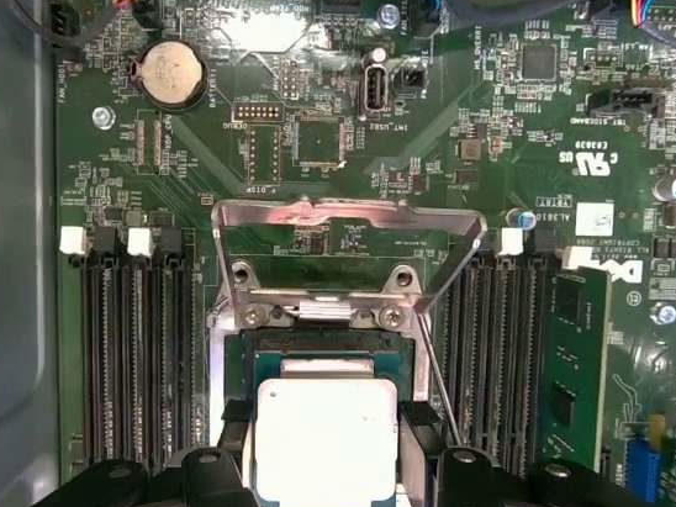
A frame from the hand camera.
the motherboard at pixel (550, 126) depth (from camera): 6.6in
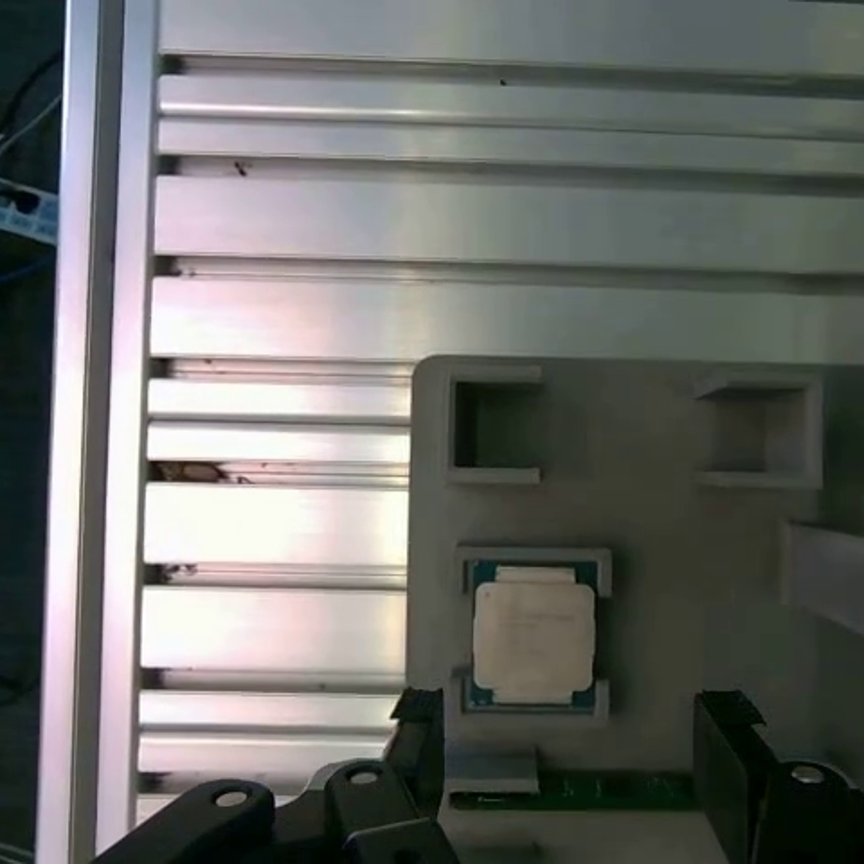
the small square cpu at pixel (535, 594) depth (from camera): 10.0in
